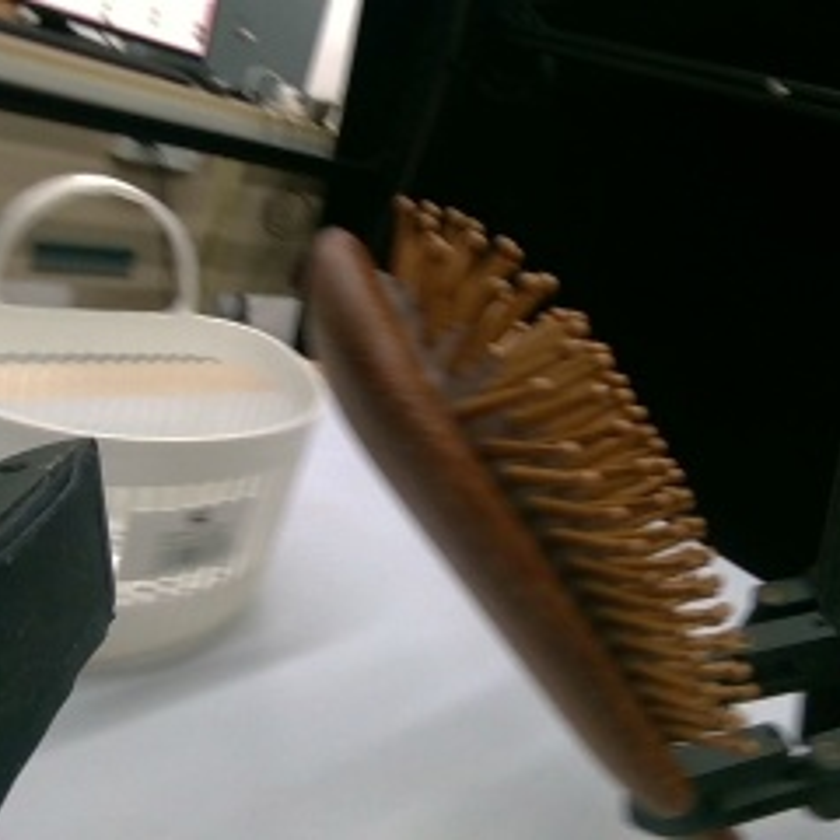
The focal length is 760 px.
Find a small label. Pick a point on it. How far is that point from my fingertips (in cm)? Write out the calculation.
Where the fingertips would meet: pixel (448, 470), depth ~ 11.4 cm
Small label: pixel (176, 540), depth ~ 26.6 cm
Ahead = object depth - fingertip depth = 26.6 - 11.4 = 15.2 cm
Right of the fingertips ~ -8.2 cm
Down from the fingertips ~ 3.5 cm
Distance = sqrt(ahead**2 + right**2 + down**2) = sqrt(15.2**2 + (-8.2)**2 + 3.5**2) = 17.6 cm
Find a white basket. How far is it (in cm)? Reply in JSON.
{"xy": [173, 383], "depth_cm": 35.8}
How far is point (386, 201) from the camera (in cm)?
150.2
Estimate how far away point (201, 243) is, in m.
1.676
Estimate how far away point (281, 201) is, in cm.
175.3
